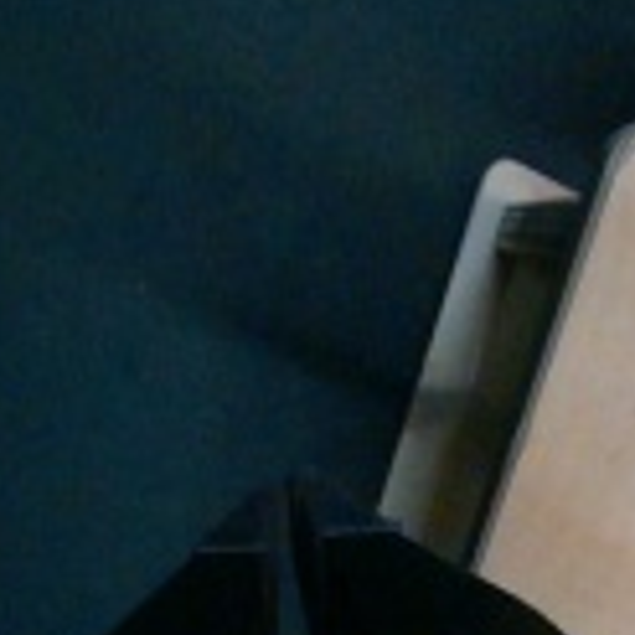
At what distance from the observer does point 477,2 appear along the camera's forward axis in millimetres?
257

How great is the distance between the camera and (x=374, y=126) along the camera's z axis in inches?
10.25

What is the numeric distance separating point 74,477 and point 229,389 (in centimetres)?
5.9

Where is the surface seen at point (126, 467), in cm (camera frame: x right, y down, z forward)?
(-6.5, 3.8, 27.1)

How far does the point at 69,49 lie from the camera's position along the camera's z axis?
10.21 inches

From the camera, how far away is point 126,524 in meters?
0.27

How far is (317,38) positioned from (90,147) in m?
0.08

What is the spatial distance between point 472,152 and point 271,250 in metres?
0.07

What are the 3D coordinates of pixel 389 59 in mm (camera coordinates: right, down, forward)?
(22, -60, 259)

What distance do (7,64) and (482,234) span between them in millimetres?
158

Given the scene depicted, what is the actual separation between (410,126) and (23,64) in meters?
0.12

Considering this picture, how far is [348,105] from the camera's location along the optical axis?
0.26m

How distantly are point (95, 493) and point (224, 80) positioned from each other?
11.2 centimetres

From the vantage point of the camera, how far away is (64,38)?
0.850 ft

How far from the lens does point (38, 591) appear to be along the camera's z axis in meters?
0.28

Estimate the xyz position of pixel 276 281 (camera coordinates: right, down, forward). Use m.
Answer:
(-0.014, -0.009, 0.265)

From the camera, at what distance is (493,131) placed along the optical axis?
0.26 m

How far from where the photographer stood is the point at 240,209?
263 millimetres
